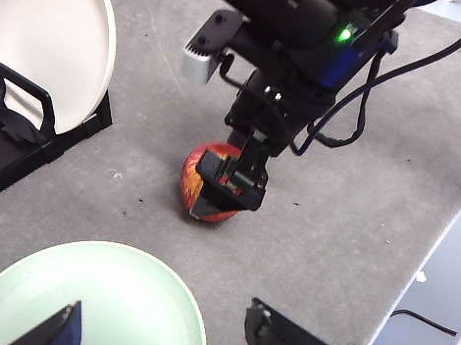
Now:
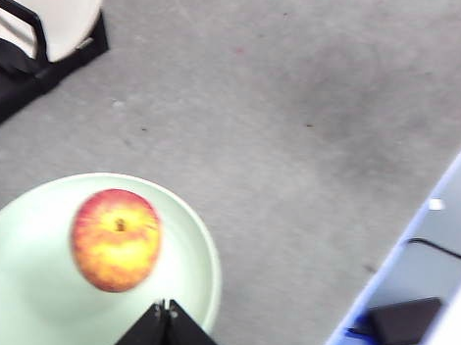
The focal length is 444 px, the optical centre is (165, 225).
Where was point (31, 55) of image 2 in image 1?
[39, 127]
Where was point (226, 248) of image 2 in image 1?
[215, 321]
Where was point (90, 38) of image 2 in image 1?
[95, 114]
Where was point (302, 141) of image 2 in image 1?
[290, 219]
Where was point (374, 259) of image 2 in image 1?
[358, 338]
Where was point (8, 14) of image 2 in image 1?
[19, 89]
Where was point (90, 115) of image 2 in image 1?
[90, 184]
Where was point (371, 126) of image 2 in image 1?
[355, 208]
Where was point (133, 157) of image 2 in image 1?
[129, 226]
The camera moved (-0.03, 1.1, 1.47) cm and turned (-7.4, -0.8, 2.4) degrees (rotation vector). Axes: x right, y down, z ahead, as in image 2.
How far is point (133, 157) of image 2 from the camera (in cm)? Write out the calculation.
In image 1: (129, 226)
Lens distortion: small
Without the rotation = (129, 226) rotated by (7.4, 0.8, -2.4) degrees = (134, 170)
Parallax in y = 170 - 157 = 13 px
Pixels from centre = 170 - 225 = -55 px
Depth = (focal length * move down - pixels from centre * move ahead) / parallax = (444 * 1.1 - (-55) * 1.47) / 13 = (488.4 - (-80.85)) / 13 = 569.25 / 13 = 43.8 cm
